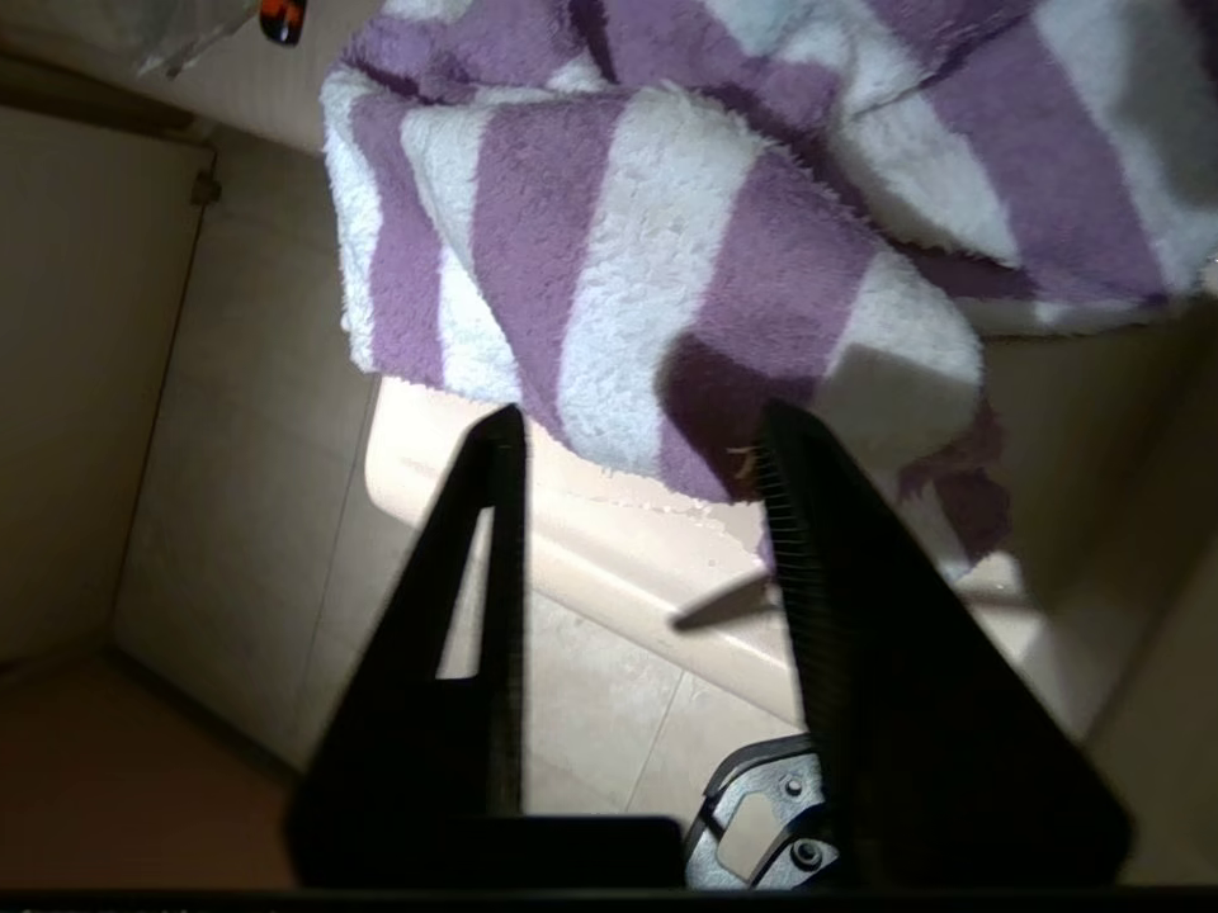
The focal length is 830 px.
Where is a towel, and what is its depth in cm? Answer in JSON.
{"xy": [720, 230], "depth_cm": 15.6}
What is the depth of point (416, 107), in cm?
18.0
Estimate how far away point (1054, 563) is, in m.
0.204
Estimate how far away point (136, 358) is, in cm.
153.9
